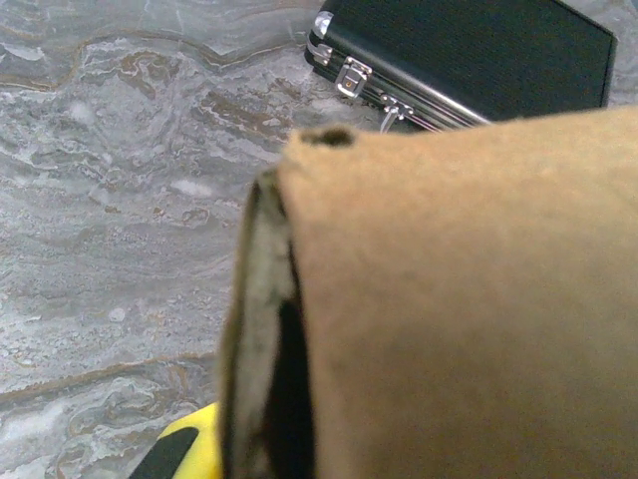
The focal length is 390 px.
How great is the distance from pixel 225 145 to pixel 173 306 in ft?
0.478

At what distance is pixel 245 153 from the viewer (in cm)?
34.8

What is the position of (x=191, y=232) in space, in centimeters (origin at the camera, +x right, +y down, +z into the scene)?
(-10.7, -0.7, 31.6)

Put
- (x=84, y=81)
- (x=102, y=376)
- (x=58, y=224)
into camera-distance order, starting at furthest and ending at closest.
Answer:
(x=84, y=81) → (x=58, y=224) → (x=102, y=376)

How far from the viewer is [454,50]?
0.357 metres

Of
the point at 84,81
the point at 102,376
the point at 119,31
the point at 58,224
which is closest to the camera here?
the point at 102,376

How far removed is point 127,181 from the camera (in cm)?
31.4

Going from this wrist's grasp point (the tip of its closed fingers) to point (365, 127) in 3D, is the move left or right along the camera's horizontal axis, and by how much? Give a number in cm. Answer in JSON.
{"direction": "right", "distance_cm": 4.0}

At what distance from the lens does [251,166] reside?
34.6 cm

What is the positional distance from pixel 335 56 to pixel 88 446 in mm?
358

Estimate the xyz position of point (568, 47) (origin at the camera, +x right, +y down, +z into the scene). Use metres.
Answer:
(0.254, -0.200, 0.401)

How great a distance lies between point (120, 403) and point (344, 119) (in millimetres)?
306

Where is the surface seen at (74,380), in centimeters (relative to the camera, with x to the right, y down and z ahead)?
(-17.2, 9.7, 26.7)

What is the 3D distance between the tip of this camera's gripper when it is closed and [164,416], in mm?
232

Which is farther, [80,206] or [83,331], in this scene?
[80,206]

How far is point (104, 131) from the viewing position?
0.321 metres

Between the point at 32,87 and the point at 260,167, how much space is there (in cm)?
19.5

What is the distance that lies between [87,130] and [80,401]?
0.687ft

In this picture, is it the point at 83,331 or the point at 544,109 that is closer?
the point at 83,331

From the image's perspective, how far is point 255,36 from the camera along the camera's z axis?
0.387 metres

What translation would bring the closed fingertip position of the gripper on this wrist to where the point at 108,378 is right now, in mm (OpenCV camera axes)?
(-153, 62, 180)

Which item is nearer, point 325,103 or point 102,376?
point 102,376

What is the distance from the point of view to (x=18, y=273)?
0.277 metres

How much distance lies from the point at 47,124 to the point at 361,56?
26.5 cm

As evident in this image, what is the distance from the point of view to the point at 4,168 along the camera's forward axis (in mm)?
294

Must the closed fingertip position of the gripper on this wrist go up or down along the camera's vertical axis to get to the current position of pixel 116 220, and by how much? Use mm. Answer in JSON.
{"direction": "up", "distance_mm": 51}

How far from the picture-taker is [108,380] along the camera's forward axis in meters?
0.272
